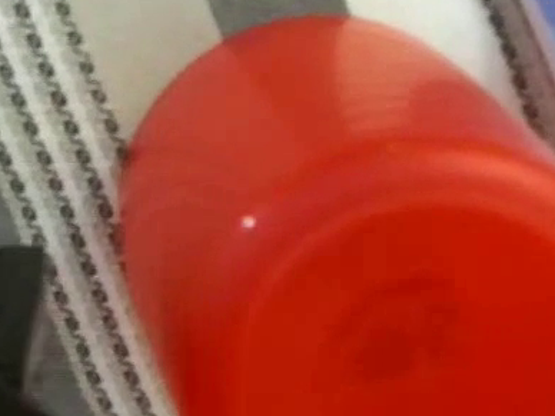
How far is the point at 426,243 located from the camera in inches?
5.00

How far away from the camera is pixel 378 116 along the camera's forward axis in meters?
0.139

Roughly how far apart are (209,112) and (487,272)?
0.058 meters

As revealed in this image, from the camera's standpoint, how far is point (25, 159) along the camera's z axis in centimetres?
19.9

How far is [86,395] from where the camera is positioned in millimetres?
210

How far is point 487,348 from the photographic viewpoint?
0.432ft

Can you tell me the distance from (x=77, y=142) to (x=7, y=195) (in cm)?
1.8

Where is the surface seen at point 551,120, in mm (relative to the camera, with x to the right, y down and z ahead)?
(49, -16, 201)

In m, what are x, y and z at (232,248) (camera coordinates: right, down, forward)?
(-0.006, 0.005, 0.129)

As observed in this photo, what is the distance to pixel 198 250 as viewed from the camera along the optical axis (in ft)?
0.446

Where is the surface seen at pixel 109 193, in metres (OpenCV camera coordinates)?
(-0.033, -0.003, 0.201)

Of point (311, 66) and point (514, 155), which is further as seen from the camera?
point (311, 66)

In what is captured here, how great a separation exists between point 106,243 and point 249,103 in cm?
5.6

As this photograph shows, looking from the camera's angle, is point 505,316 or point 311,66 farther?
point 311,66

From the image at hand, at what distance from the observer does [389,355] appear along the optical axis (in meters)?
0.130

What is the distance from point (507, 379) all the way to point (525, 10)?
0.087 m

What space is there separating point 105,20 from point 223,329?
8.8 centimetres

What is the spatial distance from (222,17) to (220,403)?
90 millimetres

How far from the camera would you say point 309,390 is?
12.9 centimetres

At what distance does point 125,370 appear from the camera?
209 millimetres
